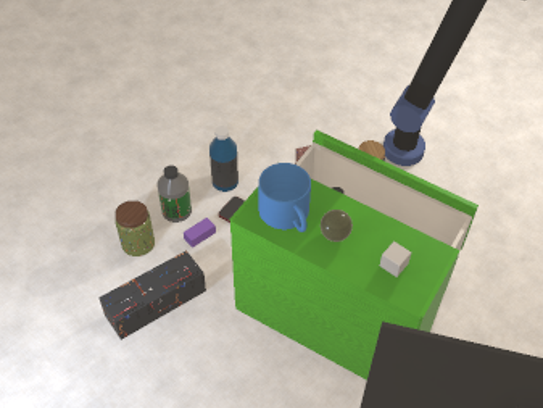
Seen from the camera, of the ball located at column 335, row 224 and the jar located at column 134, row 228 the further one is the jar.
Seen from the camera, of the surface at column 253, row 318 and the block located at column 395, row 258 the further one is the surface at column 253, row 318.
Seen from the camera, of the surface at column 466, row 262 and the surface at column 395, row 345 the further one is the surface at column 466, row 262.
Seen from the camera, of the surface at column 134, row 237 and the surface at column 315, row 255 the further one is the surface at column 134, row 237.
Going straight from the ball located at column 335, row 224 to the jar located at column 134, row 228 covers 50 centimeters.
